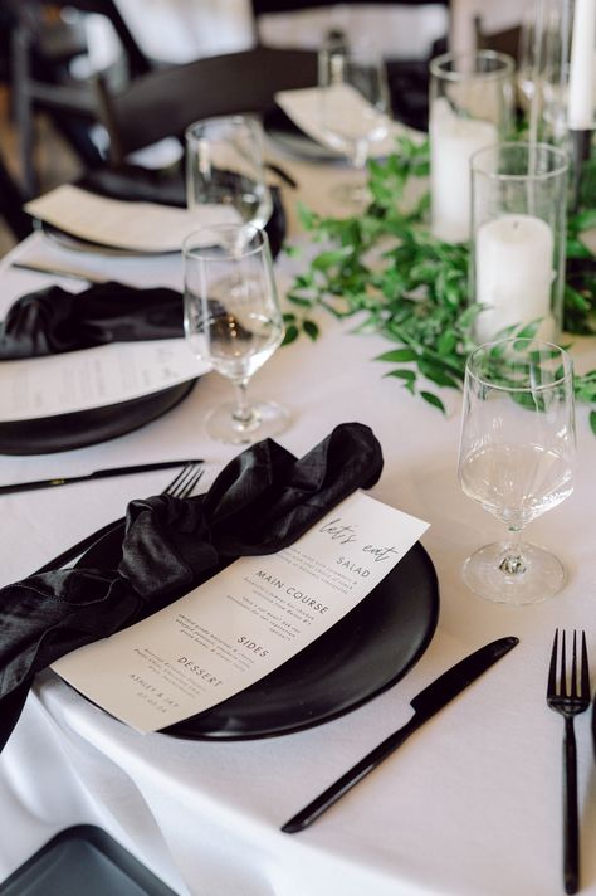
measured depth of the black knife seen at (x=413, y=725):
948 mm
the black dinner plate seen at (x=326, y=658) or the folded napkin seen at (x=167, y=193) in front:
The black dinner plate
more distant: pixel (x=233, y=81) or the white menu card seen at (x=243, y=618):
Pixel (x=233, y=81)
the stemmed wine glass seen at (x=517, y=459) camera range:
1055 mm
straight-line distance the white menu card seen at (x=243, y=618) to the folded napkin seen at (x=167, y=193):
682 mm
depth reading for pixel (x=175, y=759):
950 mm
